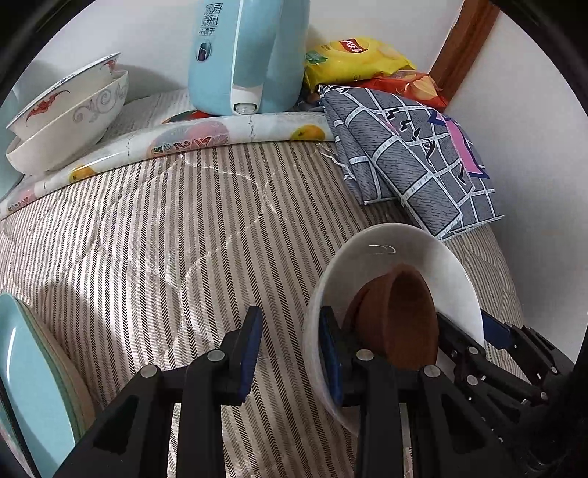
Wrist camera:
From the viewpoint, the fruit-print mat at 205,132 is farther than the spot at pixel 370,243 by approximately 58 mm.
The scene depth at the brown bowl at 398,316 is 123 mm.
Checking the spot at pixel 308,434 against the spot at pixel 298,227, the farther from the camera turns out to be the spot at pixel 298,227.
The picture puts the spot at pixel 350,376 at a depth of 70 mm.
